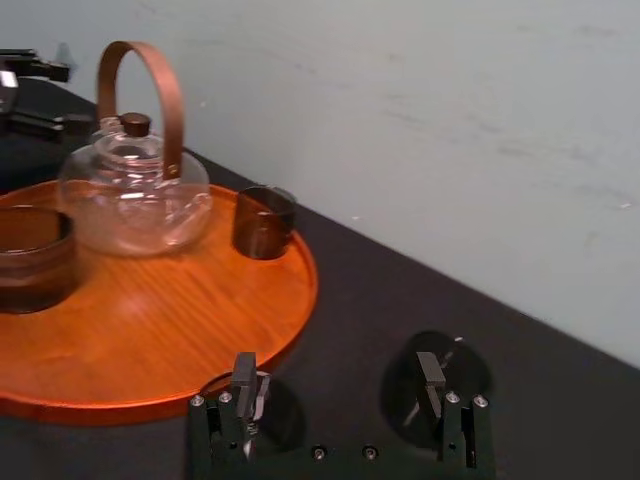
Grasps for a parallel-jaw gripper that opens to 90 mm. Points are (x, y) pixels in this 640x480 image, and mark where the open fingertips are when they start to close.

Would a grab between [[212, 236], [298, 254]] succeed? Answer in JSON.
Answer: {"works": false, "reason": "misses"}

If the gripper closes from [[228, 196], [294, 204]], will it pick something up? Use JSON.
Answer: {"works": false, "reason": "misses"}

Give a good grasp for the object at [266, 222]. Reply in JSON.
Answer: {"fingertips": [[223, 214], [302, 229]]}

